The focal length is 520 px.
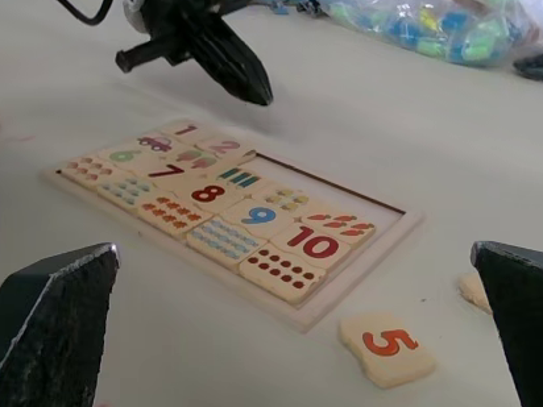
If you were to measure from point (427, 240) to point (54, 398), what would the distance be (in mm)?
255

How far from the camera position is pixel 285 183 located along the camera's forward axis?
33.5cm

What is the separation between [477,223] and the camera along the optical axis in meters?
0.32

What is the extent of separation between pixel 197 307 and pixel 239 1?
0.26 m

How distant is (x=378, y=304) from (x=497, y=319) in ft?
0.50

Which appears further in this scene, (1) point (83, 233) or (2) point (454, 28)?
(2) point (454, 28)

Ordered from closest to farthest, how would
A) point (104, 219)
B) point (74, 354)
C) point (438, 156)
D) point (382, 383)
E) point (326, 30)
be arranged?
1. point (74, 354)
2. point (382, 383)
3. point (104, 219)
4. point (438, 156)
5. point (326, 30)

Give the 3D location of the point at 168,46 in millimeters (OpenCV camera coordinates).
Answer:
(-77, -116, 382)

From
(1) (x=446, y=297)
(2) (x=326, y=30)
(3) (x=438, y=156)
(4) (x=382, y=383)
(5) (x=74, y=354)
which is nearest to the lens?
(5) (x=74, y=354)

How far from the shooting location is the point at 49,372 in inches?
2.66

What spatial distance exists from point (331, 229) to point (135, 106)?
0.23 m

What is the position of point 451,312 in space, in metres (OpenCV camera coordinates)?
(0.084, 0.051, 0.243)

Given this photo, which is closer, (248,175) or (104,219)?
(104,219)

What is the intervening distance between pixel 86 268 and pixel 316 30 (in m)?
0.69

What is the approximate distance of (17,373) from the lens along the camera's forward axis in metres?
0.06

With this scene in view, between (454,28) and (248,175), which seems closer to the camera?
(248,175)

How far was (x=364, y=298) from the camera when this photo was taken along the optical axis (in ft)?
0.81

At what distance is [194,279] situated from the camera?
0.808 feet

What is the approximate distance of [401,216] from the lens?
1.021ft

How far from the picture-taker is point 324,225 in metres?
0.29

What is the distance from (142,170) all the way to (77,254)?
245 millimetres

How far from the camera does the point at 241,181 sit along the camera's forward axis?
12.85 inches

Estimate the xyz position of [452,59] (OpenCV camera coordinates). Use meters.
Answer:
(0.214, -0.170, 0.627)
